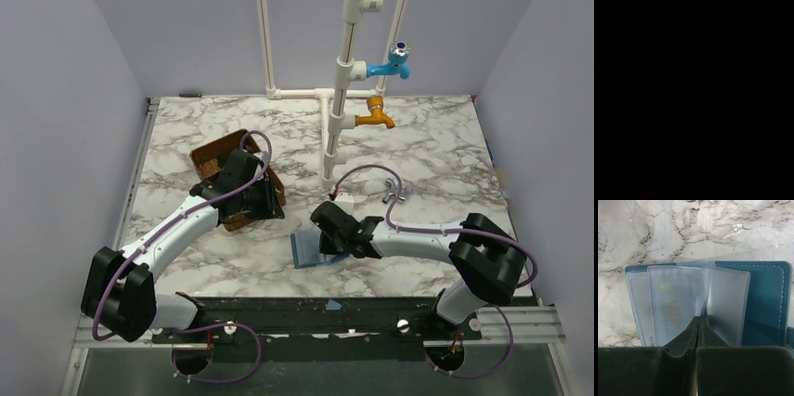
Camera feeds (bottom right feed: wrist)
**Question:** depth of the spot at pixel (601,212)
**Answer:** 161 mm

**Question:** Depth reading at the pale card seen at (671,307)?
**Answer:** 144 mm

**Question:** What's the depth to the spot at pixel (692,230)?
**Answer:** 137 mm

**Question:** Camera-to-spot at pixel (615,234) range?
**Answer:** 164 mm

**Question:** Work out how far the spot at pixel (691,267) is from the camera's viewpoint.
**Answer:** 135 mm

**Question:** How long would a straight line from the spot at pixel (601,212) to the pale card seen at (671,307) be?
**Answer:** 117 mm

